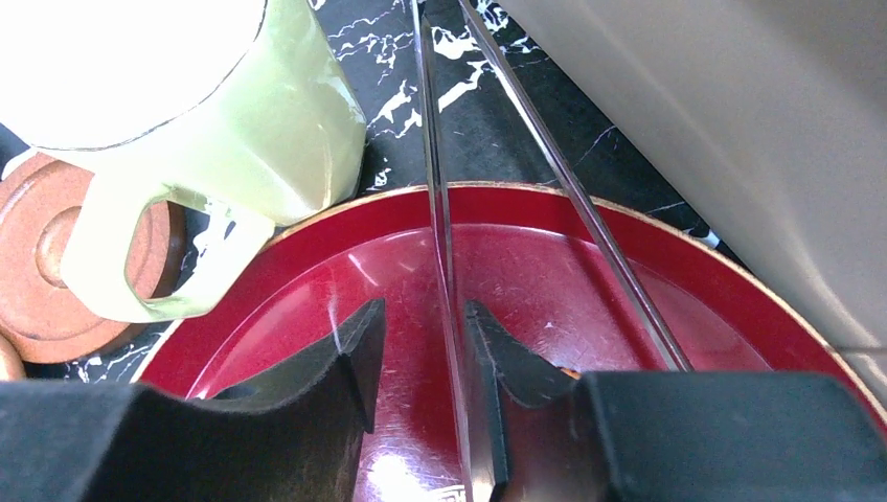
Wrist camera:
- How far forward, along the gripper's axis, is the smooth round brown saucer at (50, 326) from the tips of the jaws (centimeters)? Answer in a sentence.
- The fingertips would draw level with the smooth round brown saucer at (50, 326) after a forward move of 2.9 cm.
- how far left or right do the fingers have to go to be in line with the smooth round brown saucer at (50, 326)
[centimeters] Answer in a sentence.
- To be in line with the smooth round brown saucer at (50, 326), the fingertips should slide 17.5 cm to the left.
